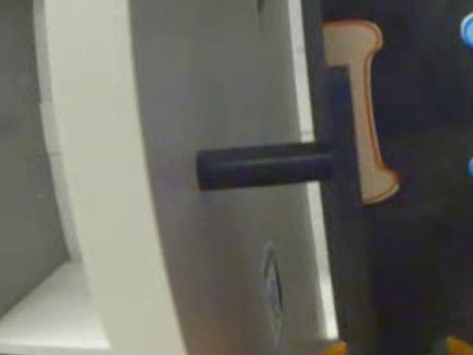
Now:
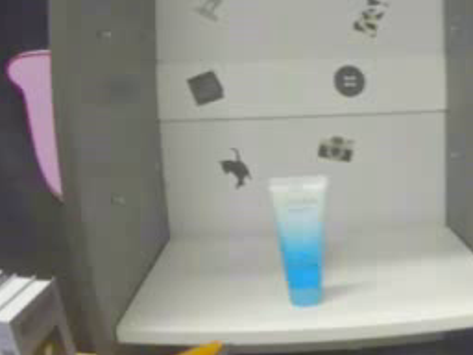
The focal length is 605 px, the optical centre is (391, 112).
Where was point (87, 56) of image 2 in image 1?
out of view
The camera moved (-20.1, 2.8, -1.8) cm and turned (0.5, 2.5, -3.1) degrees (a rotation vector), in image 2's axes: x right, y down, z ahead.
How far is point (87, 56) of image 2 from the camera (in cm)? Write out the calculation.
Same point in image 1: out of view, so can't triangulate
Depth ≈ 42.6 cm
